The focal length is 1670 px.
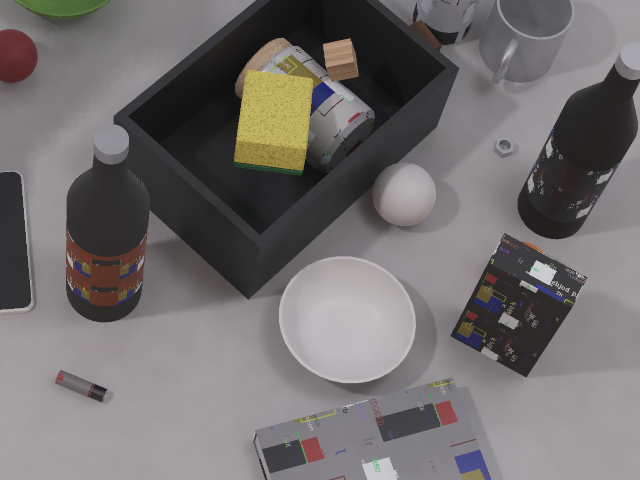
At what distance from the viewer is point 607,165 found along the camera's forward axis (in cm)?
164.4

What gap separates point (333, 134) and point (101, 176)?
0.33 m

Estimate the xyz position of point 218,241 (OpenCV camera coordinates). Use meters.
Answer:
(-0.101, 0.001, 1.659)

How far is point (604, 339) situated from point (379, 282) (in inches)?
9.68

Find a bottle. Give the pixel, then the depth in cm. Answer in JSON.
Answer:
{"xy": [582, 151], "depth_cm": 162.6}

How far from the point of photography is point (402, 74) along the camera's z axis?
5.864 feet

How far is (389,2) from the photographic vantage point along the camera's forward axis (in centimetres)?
189.4

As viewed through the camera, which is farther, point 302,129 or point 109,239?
point 302,129

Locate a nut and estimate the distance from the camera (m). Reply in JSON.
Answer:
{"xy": [506, 143], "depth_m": 1.825}

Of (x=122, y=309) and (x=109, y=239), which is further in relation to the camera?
(x=122, y=309)

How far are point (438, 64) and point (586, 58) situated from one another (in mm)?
249

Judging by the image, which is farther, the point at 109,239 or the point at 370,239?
the point at 370,239

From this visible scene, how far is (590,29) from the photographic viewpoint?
1.92 metres

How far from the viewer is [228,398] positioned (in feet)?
5.42

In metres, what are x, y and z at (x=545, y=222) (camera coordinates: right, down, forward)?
(0.238, -0.018, 1.758)

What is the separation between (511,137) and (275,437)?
17.93 inches

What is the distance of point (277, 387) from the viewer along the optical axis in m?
1.67

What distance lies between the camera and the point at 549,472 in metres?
1.66

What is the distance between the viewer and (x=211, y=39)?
169.6cm
